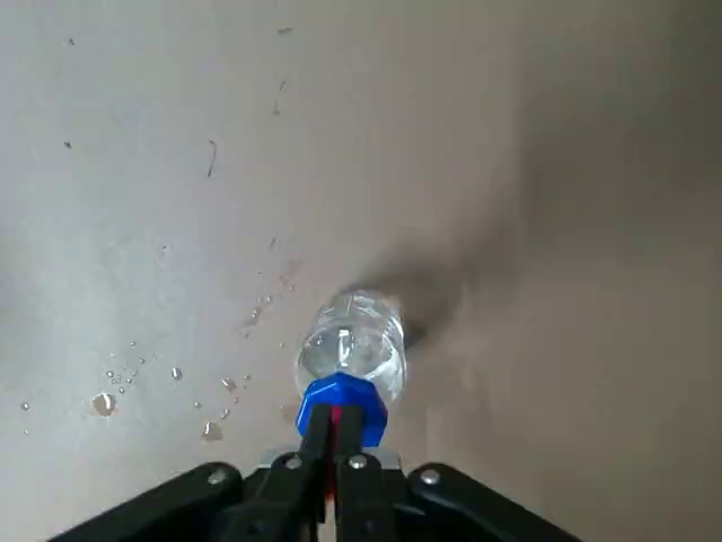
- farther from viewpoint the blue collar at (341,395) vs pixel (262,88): Pixel (262,88)
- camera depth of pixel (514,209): 25.4 cm
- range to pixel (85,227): 26.5 cm
